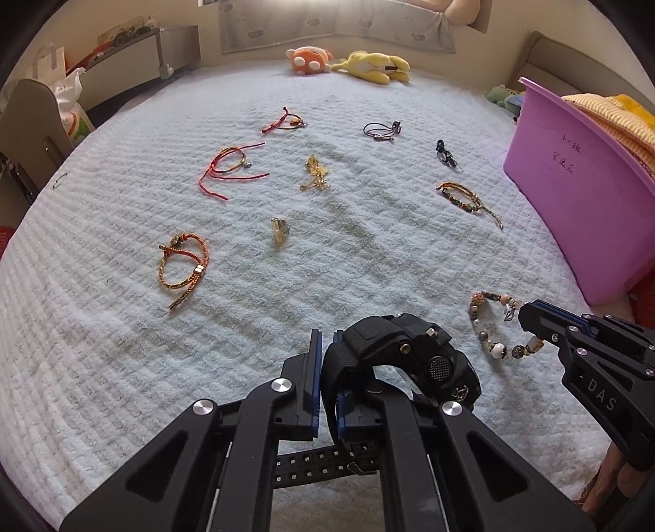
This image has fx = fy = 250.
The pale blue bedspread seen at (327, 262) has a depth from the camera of 8 inches.
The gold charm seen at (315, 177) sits 10 inches from the camera.
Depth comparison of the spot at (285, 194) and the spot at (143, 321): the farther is the spot at (285, 194).
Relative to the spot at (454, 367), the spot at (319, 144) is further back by 9 inches.
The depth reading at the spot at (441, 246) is 8 inches.
